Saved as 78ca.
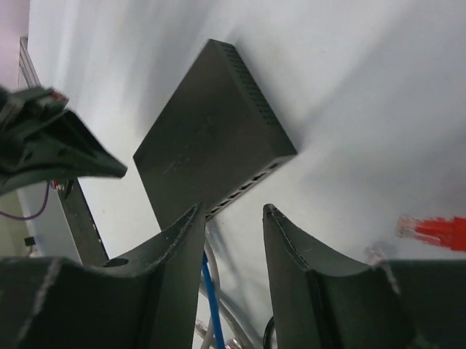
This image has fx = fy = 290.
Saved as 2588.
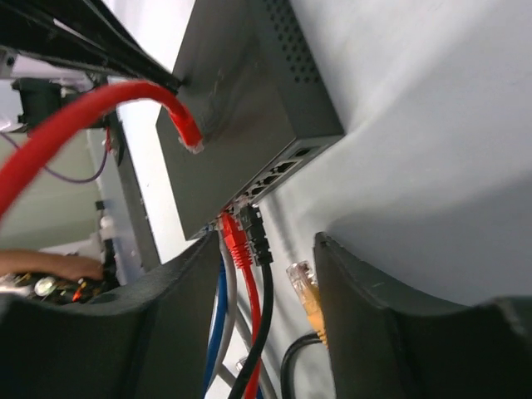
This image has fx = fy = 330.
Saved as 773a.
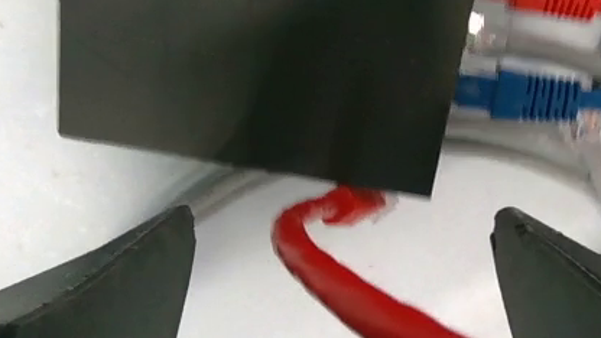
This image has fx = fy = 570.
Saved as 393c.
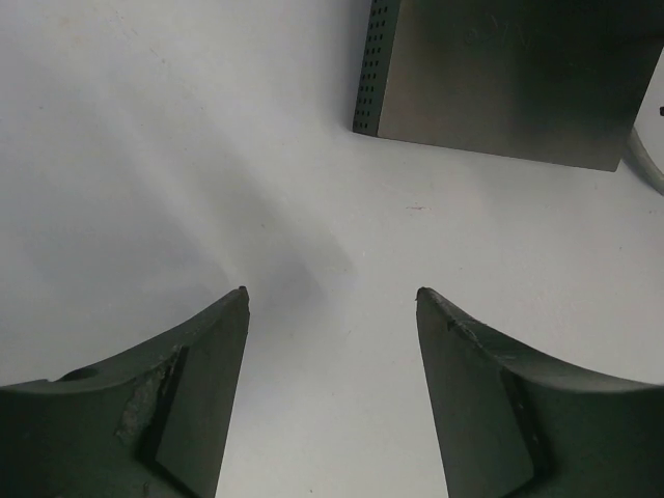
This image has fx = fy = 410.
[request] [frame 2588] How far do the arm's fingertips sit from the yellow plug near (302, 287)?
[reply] Roughly 2.7 centimetres.
